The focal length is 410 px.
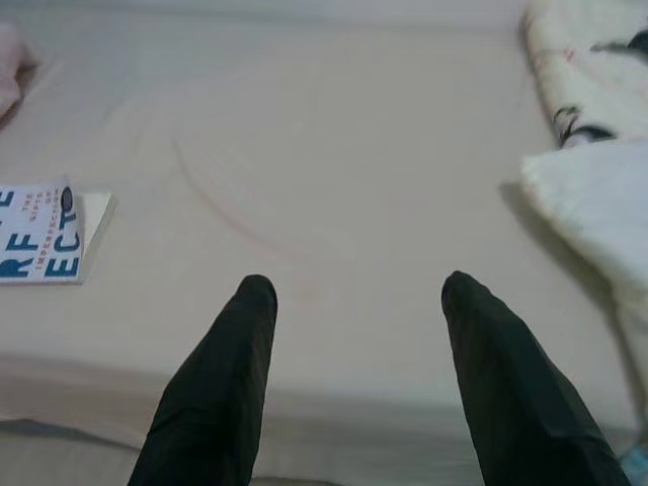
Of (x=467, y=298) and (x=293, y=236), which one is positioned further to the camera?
(x=293, y=236)

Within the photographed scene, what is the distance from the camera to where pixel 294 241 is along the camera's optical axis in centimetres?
53.8

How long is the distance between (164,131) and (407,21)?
1.942ft

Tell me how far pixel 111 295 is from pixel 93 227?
0.12 m

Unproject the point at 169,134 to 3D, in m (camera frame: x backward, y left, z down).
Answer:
(-0.704, 0.271, -0.185)

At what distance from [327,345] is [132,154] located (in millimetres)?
467

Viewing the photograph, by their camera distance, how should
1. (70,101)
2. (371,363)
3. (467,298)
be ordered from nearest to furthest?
(467,298)
(371,363)
(70,101)

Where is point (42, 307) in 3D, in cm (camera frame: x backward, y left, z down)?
(-49.9, 34.8, 8.0)

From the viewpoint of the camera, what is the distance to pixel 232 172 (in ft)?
2.06

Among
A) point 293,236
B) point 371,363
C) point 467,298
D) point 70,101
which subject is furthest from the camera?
point 70,101

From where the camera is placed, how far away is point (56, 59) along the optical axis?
2.924ft

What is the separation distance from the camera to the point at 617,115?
2.066 ft

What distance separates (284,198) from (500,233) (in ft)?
0.98

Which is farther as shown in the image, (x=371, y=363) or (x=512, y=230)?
(x=512, y=230)

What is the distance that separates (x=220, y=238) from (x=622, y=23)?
34.30 inches

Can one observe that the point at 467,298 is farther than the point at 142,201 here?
No

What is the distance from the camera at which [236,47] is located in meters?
0.88

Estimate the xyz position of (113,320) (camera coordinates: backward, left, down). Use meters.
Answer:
(-0.481, 0.251, 0.092)

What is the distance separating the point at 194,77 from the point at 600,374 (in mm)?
816

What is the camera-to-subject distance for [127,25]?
3.164ft

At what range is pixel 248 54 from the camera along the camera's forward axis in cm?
85.7

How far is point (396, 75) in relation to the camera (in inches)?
31.56

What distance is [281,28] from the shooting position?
3.033ft
